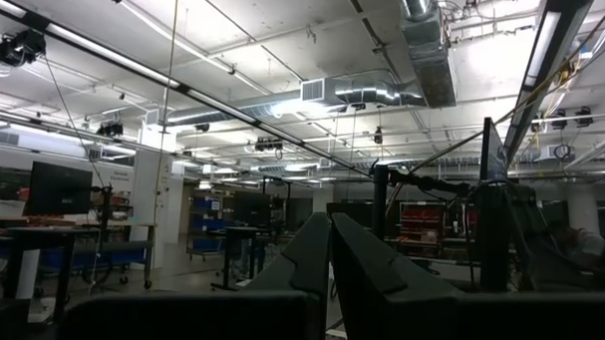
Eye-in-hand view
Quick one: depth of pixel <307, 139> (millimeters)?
5922 millimeters
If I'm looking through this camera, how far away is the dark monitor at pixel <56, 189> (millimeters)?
2706 millimeters
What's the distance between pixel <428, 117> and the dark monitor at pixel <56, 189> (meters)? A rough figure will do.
4.63 meters
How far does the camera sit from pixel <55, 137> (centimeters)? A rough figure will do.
520 centimeters
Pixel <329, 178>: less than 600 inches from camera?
yes
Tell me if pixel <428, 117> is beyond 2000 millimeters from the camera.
yes
